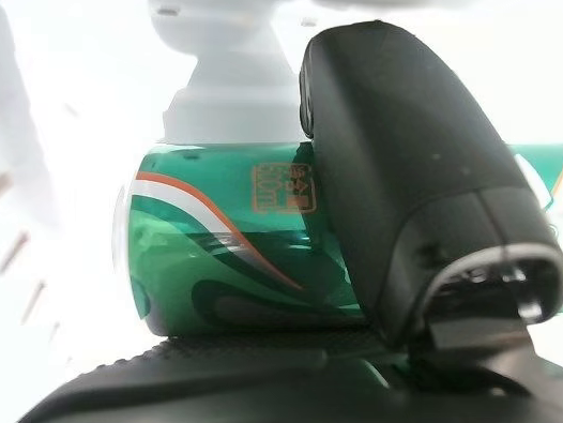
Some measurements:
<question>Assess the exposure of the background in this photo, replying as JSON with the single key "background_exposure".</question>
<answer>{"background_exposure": "overexposed"}</answer>
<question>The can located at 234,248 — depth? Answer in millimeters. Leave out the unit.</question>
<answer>75</answer>
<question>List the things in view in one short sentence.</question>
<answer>There is a green can, a black gripper, and a blurry grey-white shape in the background.</answer>
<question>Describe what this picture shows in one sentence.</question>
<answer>A green can with orange and white stripes lies on its side behind a black gripper finger, against a very bright, whitish background.</answer>
